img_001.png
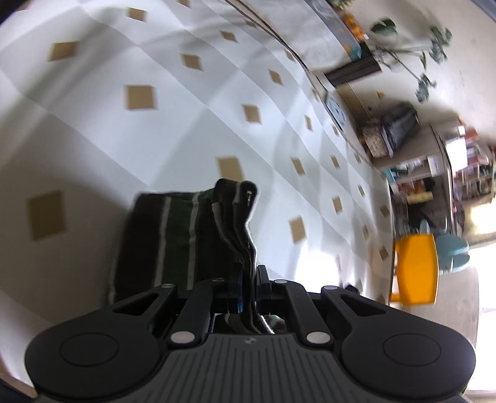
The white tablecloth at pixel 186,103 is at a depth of 12 in.
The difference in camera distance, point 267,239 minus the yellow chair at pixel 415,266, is -14 in.
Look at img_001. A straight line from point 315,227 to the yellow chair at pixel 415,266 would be 23 in long.
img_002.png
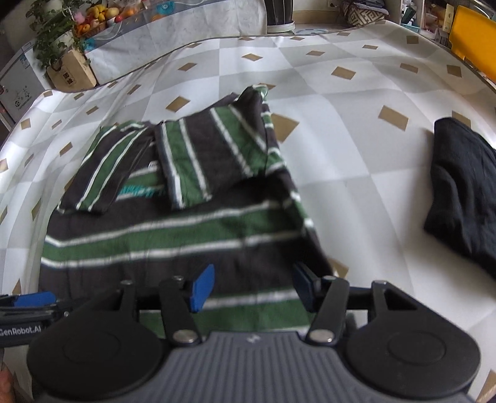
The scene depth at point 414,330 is 2 in.
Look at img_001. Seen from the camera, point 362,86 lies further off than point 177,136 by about 51 in.
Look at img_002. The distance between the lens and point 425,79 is 13 in.
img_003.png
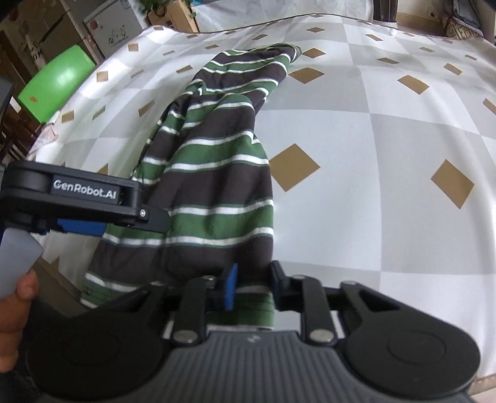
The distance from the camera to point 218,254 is 7 in.
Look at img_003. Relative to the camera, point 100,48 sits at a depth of 49 in.
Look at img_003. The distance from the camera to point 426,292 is 5 in.
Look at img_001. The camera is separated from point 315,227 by 18 in.
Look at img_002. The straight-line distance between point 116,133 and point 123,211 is 7 in.
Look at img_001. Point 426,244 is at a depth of 28 in.
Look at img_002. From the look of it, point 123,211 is 10 in from the camera.
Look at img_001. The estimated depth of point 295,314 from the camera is 3 in.
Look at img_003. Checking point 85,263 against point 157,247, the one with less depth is point 157,247.
